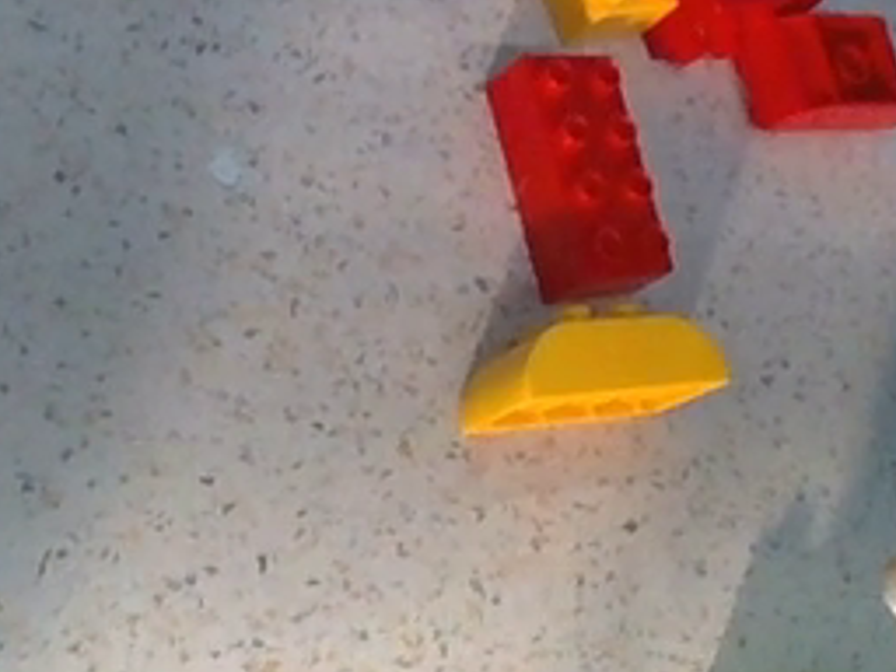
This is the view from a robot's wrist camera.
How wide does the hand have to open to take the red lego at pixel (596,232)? 0.034 m
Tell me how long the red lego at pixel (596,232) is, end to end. 0.064 m
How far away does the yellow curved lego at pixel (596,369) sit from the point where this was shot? 0.326 m
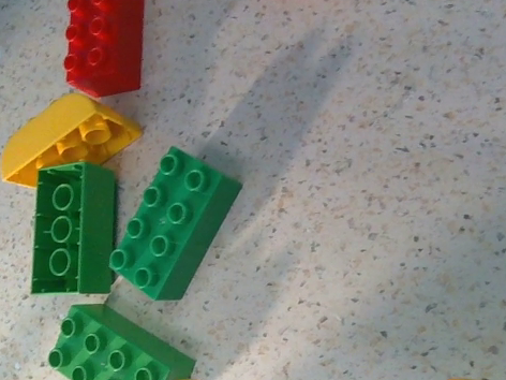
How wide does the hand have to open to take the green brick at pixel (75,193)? 0.037 m
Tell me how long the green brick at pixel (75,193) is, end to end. 0.062 m
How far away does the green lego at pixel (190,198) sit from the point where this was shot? 0.183 m
